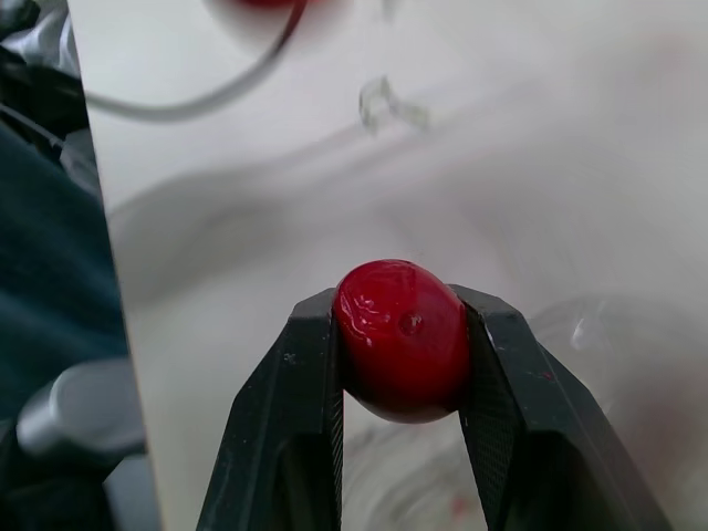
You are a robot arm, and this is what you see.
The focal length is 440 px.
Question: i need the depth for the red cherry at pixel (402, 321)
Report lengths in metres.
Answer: I'd say 0.074 metres.

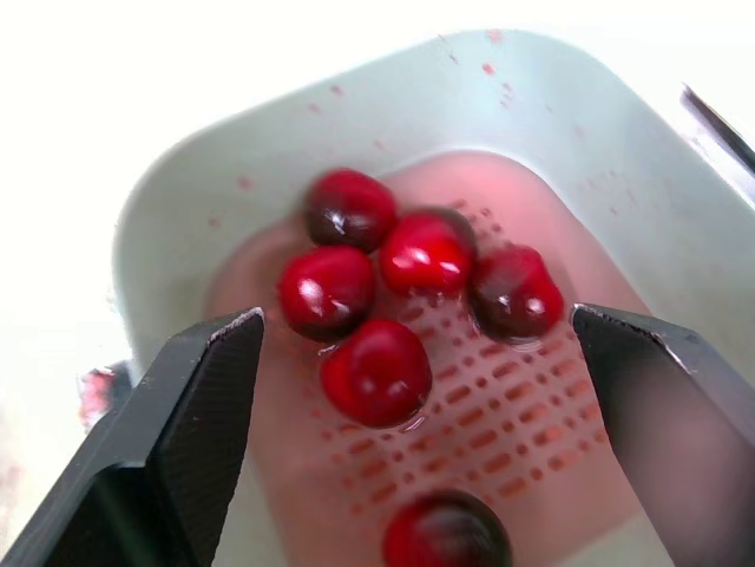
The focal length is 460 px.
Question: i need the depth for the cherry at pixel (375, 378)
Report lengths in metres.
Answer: I'd say 0.123 metres.

